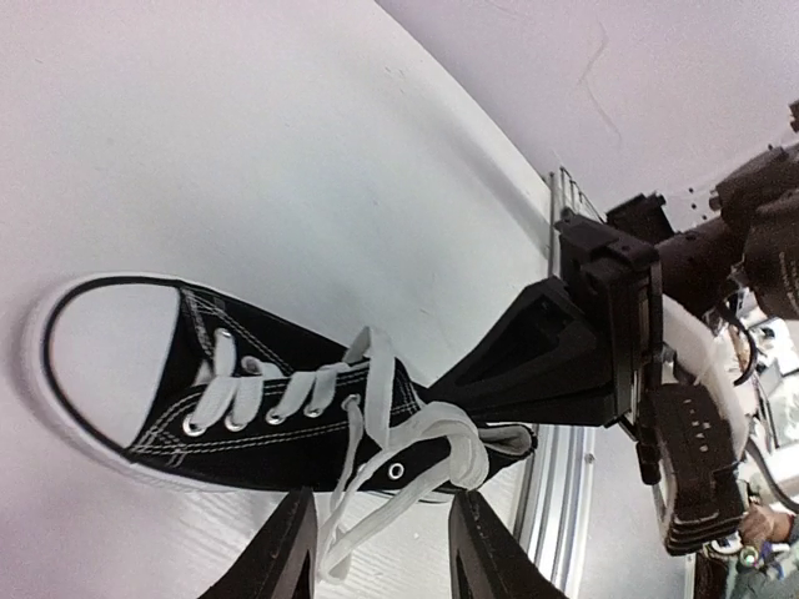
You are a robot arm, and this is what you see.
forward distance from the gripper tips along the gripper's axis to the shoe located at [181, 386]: 4.9 cm.
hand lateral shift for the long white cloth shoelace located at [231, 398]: Left by 5.8 cm.
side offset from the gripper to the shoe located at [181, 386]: Left by 7.6 cm.
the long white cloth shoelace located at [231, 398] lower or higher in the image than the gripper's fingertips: Higher.
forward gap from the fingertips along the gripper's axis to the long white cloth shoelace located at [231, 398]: 5.2 cm.
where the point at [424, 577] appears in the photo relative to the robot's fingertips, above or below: Below.
